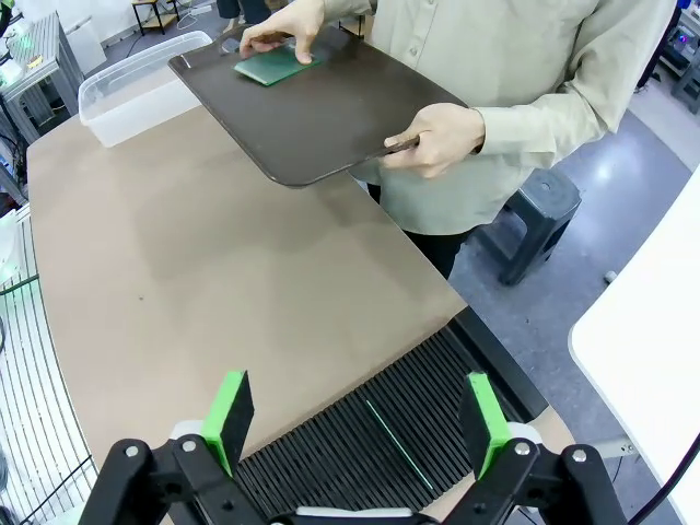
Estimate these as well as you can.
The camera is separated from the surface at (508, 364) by 48.7 cm.
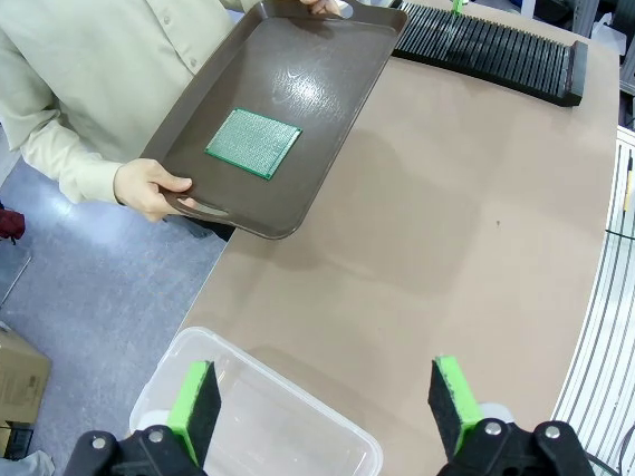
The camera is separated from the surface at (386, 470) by 49.4 cm.
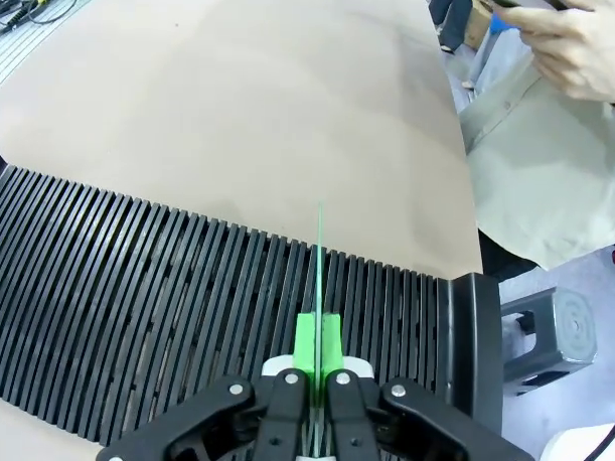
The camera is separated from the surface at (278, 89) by 39.2 cm.
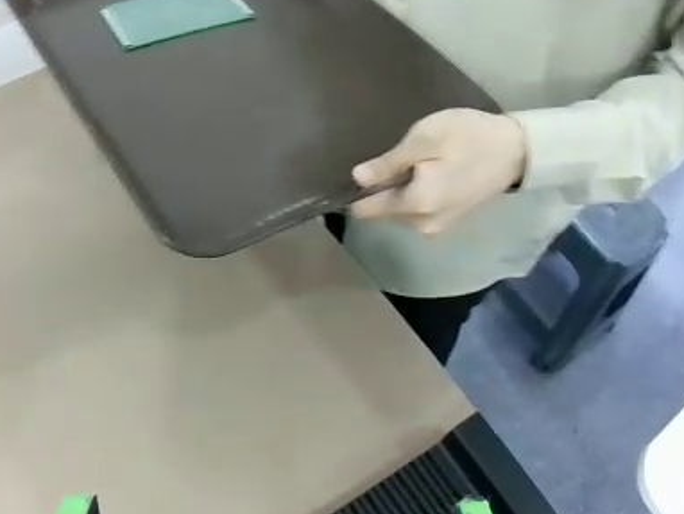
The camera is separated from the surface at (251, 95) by 49.3 cm.
